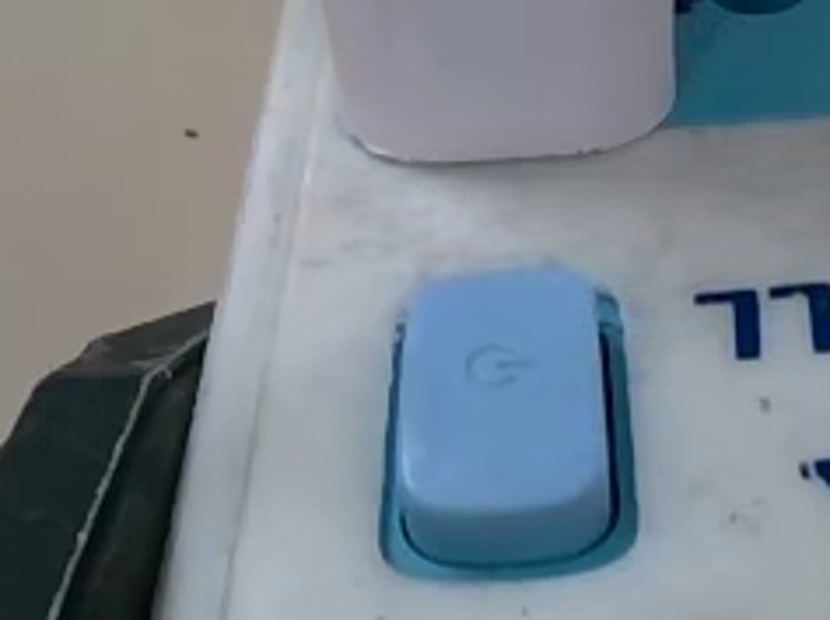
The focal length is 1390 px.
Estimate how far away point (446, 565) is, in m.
0.067
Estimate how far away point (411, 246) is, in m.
0.084
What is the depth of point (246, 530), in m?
0.068
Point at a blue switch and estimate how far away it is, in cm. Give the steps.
Pixel: (502, 478)
Endpoints: (392, 427), (609, 412)
Span in the image = sqrt((609 - 392)**2 + (427 - 412)**2) = 218 px
Actual span ~ 1.1 cm
Distance = focal length * actual span / span in the image = 1390 * 1.1 / 218 = 7.0 cm
